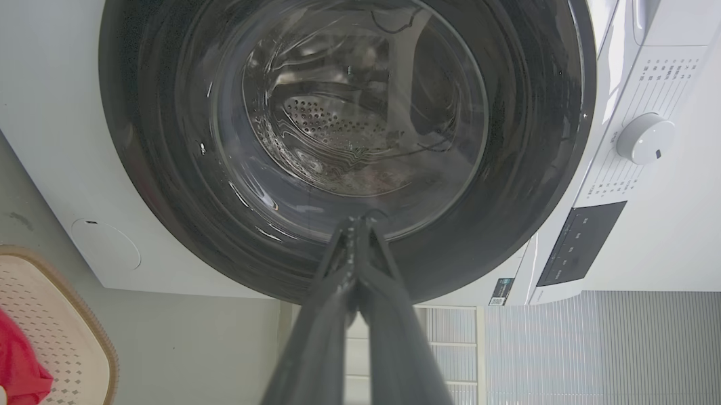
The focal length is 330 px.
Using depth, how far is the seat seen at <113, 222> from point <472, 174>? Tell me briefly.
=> I can't find the seat in this picture.
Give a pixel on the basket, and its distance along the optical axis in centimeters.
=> <61, 351>, 45.2 cm
